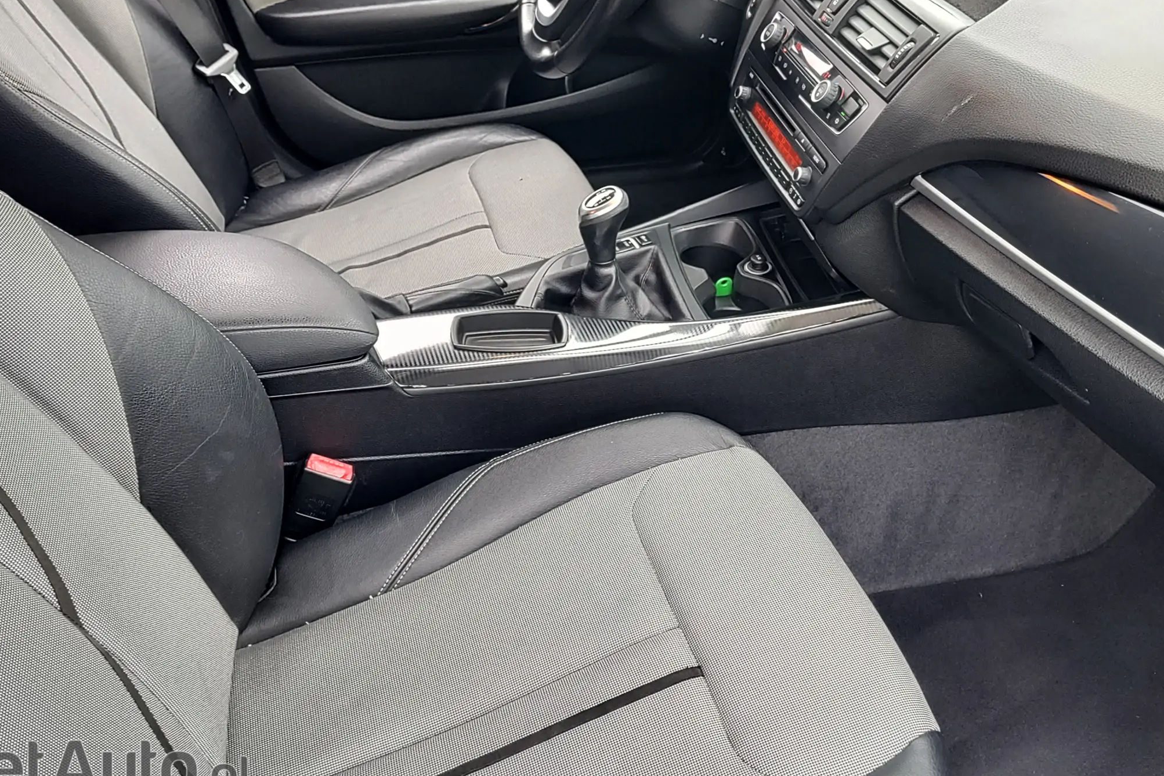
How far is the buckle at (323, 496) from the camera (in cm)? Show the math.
Opposite edges: (325, 456), (294, 540)
Real size ~ 8.2 cm
Size in the image = sqrt((325 - 294)**2 + (540 - 456)**2) = 90 px
Focal length ~ 990 px
Depth = focal length * real size / size in the image = 990 * 8.2 / 90 = 90.2 cm
